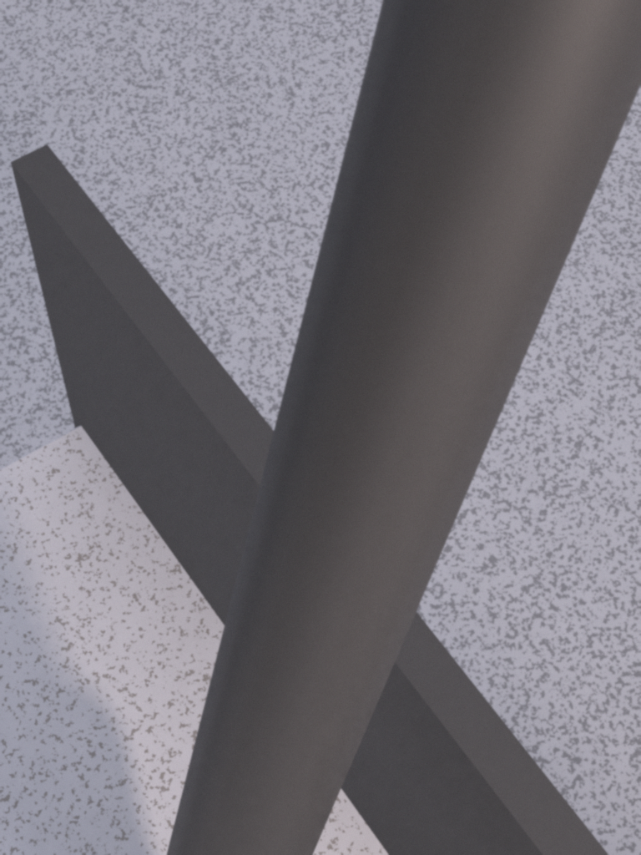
Which is at a greater distance from the camera, the spot at [153, 776] or the spot at [412, 265]?
=> spot at [153, 776]
Give me the range from the camera to the spot at [517, 276]. In meters, please. Leave out the unit.
=> 0.327
I'm wondering how far the spot at [517, 276] is from the spot at [412, 265]. In meters, please. Leave out the unit.
=> 0.020
